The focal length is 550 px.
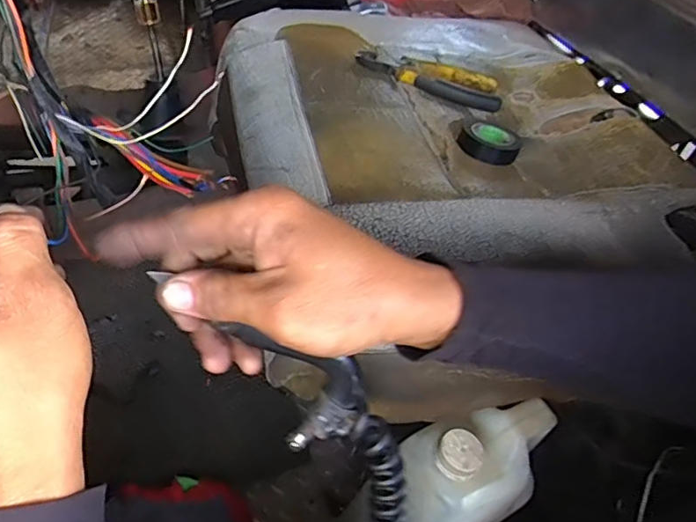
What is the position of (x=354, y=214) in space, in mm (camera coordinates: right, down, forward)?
(3, -36, 424)

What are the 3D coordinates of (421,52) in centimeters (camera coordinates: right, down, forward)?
(8.2, -24.2, 64.9)

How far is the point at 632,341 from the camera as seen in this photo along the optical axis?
316 millimetres

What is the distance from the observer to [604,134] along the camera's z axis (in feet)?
1.937

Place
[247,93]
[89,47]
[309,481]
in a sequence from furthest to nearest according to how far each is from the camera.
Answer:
[89,47] → [309,481] → [247,93]

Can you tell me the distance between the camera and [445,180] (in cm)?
46.5

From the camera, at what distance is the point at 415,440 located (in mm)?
433

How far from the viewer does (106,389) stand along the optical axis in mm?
644

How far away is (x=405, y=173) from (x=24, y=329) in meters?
0.329

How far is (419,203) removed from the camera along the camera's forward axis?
43.8cm

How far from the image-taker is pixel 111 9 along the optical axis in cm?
142.3

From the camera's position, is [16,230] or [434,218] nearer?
[16,230]

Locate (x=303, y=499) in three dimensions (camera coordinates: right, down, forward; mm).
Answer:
(-52, 262, 613)

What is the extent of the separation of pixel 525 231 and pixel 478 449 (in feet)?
0.541

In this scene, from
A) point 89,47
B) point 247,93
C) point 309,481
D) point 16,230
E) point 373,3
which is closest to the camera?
point 16,230

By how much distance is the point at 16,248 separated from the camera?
0.217 meters

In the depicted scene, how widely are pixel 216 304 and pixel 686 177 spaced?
1.548 feet

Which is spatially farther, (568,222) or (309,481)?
(309,481)

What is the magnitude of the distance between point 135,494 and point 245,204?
0.461 m

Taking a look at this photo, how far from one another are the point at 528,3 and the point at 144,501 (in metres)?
0.798

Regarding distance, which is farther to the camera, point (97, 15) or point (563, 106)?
point (97, 15)

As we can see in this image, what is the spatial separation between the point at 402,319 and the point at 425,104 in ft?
1.167

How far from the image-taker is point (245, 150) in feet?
1.689
